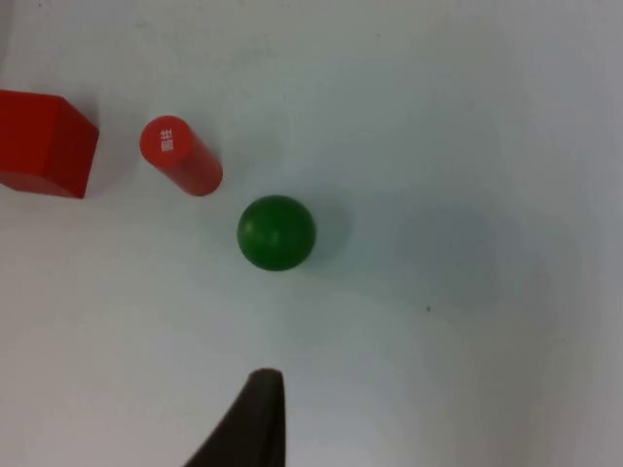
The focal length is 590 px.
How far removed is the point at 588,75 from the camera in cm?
36.0

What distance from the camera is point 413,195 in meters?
0.35

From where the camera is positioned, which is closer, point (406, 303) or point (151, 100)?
point (406, 303)

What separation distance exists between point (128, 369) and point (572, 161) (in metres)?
0.29

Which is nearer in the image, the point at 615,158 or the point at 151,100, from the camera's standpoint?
the point at 615,158

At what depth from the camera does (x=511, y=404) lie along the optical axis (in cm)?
32.3

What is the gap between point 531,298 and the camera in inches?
13.16

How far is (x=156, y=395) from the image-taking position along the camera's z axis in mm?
345

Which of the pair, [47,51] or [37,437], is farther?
[47,51]

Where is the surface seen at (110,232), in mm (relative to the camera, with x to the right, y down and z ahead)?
(-124, -12, 370)

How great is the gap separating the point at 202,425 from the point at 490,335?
0.555 feet

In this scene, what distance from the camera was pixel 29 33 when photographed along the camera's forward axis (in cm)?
40.8

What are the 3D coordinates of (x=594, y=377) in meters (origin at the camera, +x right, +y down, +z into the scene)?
(0.152, 0.068, 0.322)

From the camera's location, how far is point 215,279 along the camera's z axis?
356 mm

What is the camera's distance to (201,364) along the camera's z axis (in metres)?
0.35

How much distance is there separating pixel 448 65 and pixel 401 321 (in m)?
0.16

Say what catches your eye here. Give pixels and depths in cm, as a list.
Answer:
- green ball (276, 232): 31.9 cm
- cylinder (181, 156): 31.2 cm
